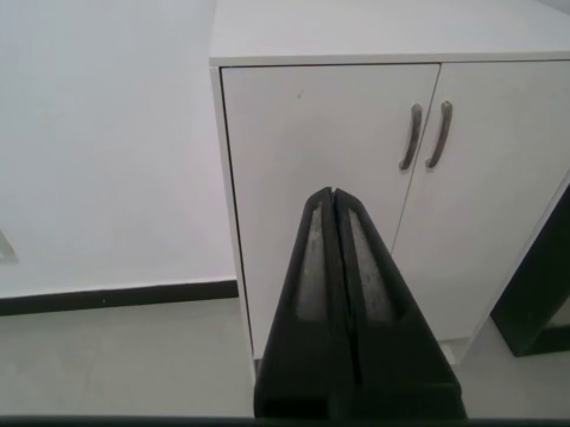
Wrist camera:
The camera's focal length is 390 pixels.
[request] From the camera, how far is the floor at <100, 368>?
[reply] 93.3 centimetres.
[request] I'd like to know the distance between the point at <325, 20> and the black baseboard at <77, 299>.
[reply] 90.9 centimetres.
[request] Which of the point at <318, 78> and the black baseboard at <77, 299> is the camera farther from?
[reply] The black baseboard at <77, 299>.
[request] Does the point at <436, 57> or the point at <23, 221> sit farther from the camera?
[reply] The point at <23, 221>.
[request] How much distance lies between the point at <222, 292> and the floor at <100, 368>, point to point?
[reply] 33.4 centimetres.
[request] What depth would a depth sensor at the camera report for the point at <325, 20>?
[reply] 46.7 centimetres.
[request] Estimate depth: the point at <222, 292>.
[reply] 104.3 centimetres.
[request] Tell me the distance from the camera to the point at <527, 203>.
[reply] 57.9 centimetres.
